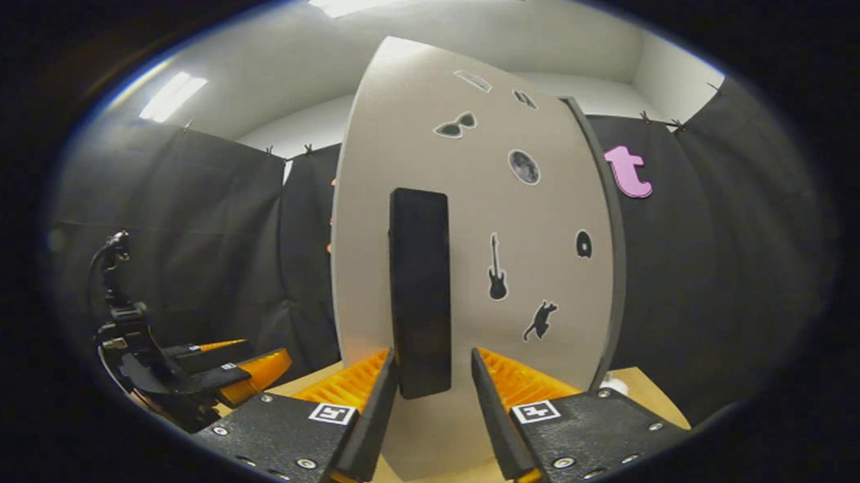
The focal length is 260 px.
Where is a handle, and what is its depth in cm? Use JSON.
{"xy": [421, 290], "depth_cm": 15.0}
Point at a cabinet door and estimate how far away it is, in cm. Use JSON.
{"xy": [478, 221], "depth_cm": 19.7}
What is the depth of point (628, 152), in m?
0.75
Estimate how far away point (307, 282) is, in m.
1.07
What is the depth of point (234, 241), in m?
0.91
